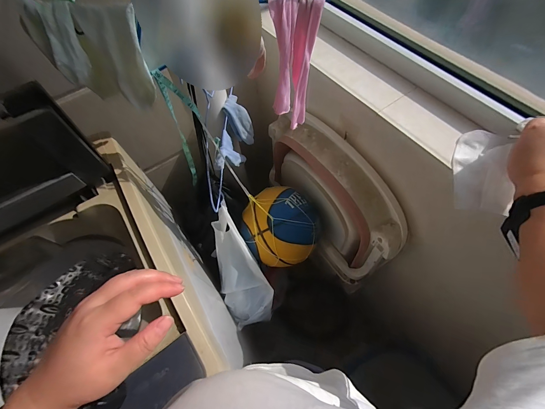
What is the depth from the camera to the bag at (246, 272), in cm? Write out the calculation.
Edge pixels: (213, 222), (266, 320)
Actual size parallel to the image plane: about 30.4 cm
Size in the image = sqrt((266 - 213)^2 + (320 - 222)^2) = 111 px
Focal length: about 270 px
Distance from the camera = focal length * actual size / size in the image = 270 * 30.4 / 111 = 73.9 cm
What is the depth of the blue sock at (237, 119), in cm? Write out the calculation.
Edge pixels: (228, 95), (250, 144)
Actual size parallel to the image plane: about 13.7 cm
Size in the image = sqrt((250 - 228)^2 + (144 - 95)^2) = 54 px
Distance from the camera = focal length * actual size / size in the image = 270 * 13.7 / 54 = 68.5 cm
